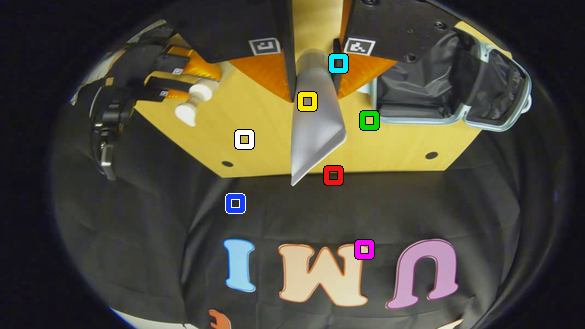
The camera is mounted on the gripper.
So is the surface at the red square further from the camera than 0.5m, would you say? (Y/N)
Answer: Y
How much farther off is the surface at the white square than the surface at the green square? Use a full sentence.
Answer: The surface at the white square sits deeper in the scene than the surface at the green square, by 0.136m.
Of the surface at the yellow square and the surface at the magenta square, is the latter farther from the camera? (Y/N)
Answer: Y
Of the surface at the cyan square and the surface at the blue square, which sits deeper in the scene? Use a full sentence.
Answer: Of the surface at the cyan square and the surface at the blue square, the camera is farther from the surface at the blue square.
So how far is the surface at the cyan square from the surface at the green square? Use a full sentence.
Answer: The actual distance between the surface at the cyan square and the surface at the green square is close to 0.393m.
